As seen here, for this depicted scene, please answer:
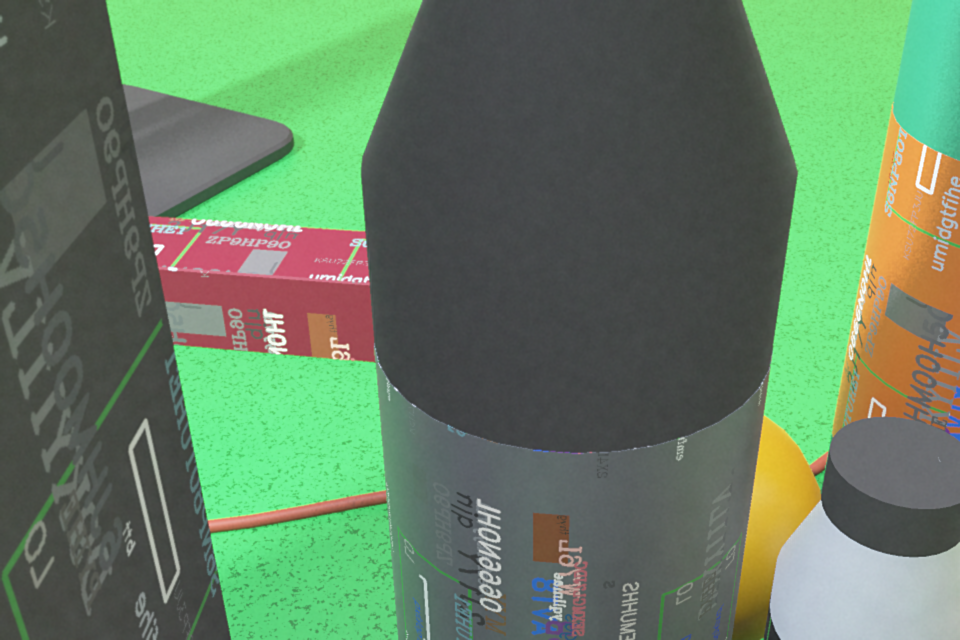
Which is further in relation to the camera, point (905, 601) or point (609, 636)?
point (905, 601)

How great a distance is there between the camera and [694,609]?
8.57 inches

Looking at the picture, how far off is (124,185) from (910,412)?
0.812ft

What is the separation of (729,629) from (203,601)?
116mm

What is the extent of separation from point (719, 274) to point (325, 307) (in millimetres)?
305

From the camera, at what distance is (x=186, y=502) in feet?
0.55

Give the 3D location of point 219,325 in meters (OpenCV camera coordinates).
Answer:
(-0.110, 0.002, 0.479)

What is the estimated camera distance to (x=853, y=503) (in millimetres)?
232

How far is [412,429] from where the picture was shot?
0.20 m

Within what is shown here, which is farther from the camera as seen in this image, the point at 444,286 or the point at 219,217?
the point at 219,217

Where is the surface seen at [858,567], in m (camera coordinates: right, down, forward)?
(0.079, 0.052, 0.237)

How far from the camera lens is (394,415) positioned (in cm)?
20.8

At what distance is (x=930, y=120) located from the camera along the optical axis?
0.28 metres

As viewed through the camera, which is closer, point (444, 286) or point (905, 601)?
point (444, 286)

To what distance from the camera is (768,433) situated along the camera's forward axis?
0.32m

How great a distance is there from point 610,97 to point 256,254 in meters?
0.33

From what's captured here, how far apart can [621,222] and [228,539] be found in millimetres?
260

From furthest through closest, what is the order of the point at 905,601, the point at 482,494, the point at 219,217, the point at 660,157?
the point at 219,217 → the point at 905,601 → the point at 482,494 → the point at 660,157

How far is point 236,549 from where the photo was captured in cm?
38.4

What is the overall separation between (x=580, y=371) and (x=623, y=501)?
29mm

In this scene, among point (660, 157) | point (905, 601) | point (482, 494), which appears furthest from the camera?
point (905, 601)

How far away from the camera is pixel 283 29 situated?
849 millimetres

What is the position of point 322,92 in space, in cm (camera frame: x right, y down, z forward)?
(-10.2, -14.8, 73.9)
